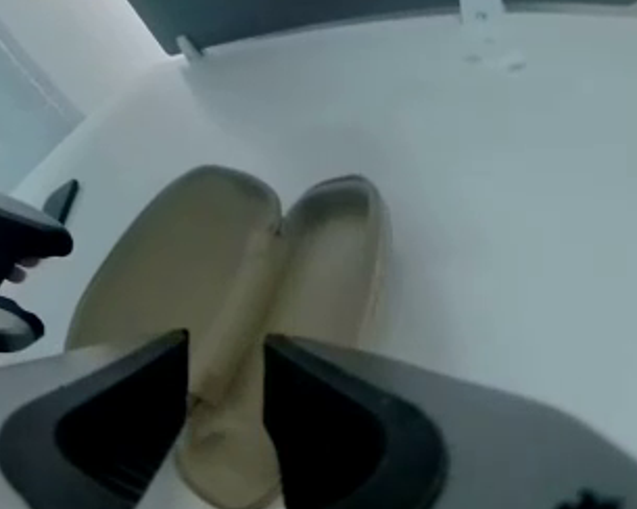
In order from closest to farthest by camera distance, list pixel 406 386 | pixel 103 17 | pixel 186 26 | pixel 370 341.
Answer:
pixel 406 386
pixel 370 341
pixel 186 26
pixel 103 17

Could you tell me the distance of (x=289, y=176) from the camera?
24.9 cm

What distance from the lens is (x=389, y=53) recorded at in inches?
11.17

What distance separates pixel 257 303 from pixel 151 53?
86.2cm

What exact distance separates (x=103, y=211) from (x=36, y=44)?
61.5cm

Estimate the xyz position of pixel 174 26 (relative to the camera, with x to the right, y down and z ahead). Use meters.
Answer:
(-0.260, -0.437, 0.453)

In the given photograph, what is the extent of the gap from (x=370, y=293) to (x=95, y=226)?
1.064 ft

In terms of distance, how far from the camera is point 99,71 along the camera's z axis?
589mm

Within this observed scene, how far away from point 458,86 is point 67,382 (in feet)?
0.96

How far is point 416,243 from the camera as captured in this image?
18.8 centimetres

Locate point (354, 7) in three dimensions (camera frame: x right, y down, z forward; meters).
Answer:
(0.060, -0.288, 0.312)

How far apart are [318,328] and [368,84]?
226 mm

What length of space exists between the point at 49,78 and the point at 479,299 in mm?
929

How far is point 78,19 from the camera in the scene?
48.0 centimetres

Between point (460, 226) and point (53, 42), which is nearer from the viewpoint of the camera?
point (460, 226)

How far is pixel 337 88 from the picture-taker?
285 mm

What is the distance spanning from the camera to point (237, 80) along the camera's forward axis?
37.4cm

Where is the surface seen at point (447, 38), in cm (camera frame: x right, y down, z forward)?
(13.9, -19.7, 26.3)

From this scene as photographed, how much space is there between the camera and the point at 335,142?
25.0cm

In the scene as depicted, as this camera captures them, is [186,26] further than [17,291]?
Yes

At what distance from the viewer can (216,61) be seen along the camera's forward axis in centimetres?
44.5

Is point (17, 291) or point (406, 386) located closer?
point (406, 386)

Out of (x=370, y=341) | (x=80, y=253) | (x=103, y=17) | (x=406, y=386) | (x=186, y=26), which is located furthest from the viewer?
(x=103, y=17)
